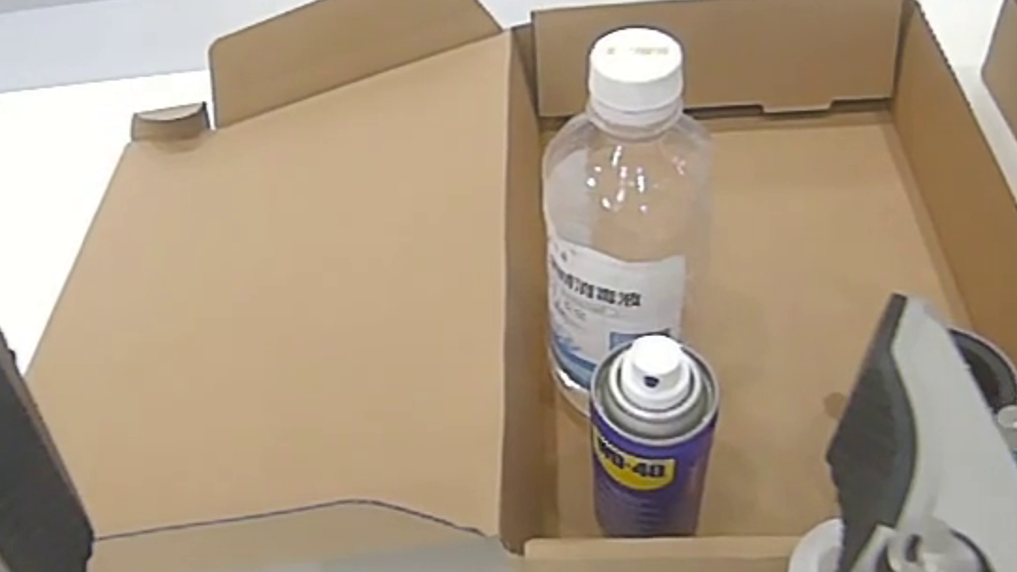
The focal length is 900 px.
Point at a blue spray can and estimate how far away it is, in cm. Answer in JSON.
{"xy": [655, 430], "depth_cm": 29.8}
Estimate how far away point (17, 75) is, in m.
2.181
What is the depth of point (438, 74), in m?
0.510
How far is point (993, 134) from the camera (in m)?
0.487
